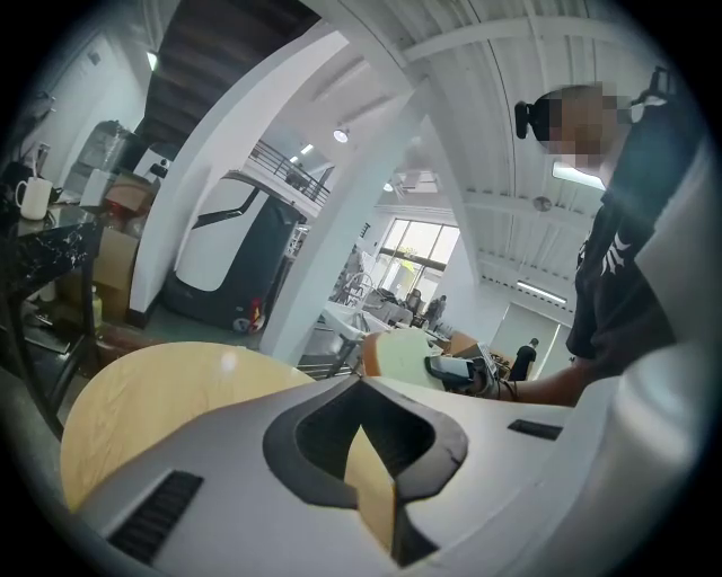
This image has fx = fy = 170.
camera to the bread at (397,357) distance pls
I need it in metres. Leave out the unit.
0.18
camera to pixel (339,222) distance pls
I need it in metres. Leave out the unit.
0.82
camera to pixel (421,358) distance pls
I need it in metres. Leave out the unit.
0.20
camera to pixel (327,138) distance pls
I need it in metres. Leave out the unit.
4.49
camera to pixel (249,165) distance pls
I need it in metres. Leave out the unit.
3.76
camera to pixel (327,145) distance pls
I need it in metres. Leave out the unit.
4.91
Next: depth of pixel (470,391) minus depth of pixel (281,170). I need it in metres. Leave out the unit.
-4.68
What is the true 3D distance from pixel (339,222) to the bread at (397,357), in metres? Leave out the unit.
0.78
